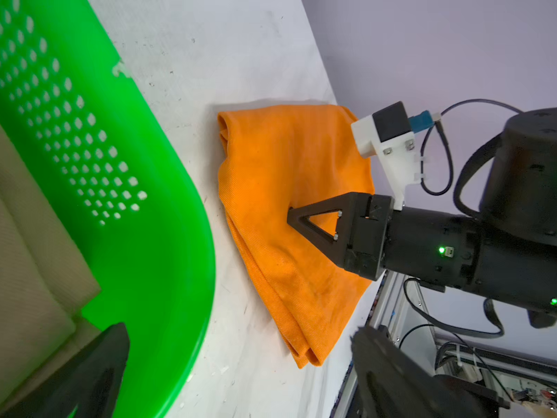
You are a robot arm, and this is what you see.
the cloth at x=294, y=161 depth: 29.1 centimeters.
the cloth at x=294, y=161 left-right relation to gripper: Right.
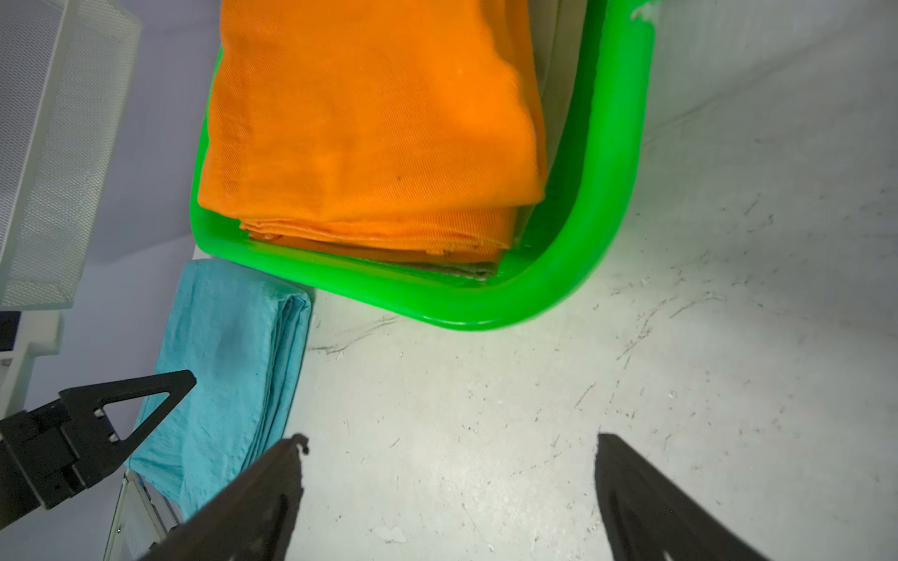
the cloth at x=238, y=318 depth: 36.9 centimeters.
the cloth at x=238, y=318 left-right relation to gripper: Left.
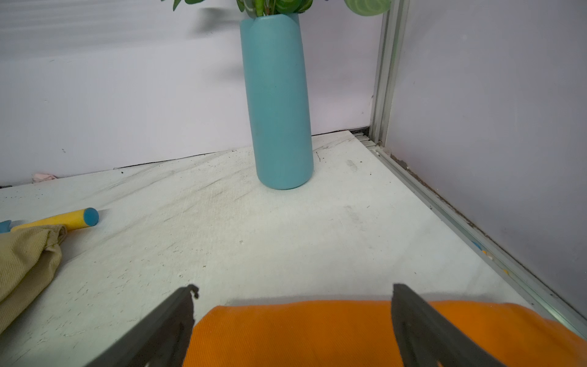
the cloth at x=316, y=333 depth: 15.4 centimeters.
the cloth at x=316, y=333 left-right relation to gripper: Right.
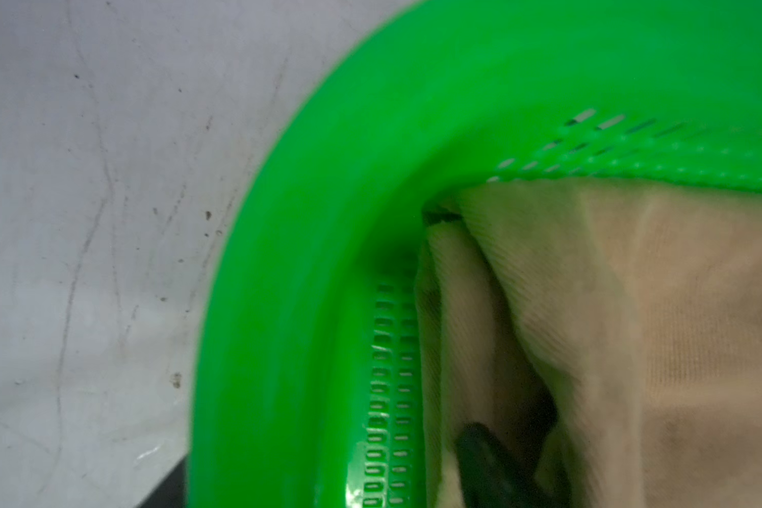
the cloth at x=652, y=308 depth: 10.6 centimeters.
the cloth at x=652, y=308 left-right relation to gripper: Right.
